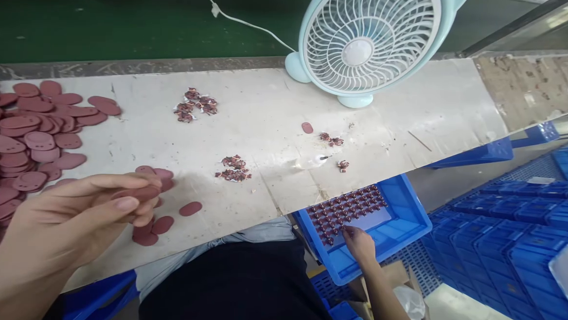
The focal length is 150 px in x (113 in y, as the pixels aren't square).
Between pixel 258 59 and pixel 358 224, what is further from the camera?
pixel 358 224

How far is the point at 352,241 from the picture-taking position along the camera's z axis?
1.541 feet

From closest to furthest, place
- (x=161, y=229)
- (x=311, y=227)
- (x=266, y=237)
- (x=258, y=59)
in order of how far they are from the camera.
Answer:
(x=161, y=229), (x=258, y=59), (x=266, y=237), (x=311, y=227)

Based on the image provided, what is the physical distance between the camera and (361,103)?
0.347 m

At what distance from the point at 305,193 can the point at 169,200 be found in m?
0.242

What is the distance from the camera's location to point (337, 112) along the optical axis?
1.195 feet

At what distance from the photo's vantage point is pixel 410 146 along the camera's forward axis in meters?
0.409

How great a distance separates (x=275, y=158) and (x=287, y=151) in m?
0.032

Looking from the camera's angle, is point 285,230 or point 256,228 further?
point 285,230

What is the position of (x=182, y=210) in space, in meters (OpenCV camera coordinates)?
(-0.172, 0.114, 0.263)

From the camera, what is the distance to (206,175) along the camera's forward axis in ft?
0.909

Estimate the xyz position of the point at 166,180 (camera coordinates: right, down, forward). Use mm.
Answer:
(-199, 46, 264)

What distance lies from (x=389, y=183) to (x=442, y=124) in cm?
30.7

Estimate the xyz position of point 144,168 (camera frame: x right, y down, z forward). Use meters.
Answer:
(-0.230, 0.018, 0.259)

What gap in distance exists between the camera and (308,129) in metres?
0.336

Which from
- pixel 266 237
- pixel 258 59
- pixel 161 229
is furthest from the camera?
pixel 266 237

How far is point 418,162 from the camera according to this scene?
407mm

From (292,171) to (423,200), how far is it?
1914 millimetres

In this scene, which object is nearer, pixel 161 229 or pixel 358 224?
pixel 161 229

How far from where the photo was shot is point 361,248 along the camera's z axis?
0.442 m

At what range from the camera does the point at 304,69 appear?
310 mm

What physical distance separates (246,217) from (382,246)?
1.766ft

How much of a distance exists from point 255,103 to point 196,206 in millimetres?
286
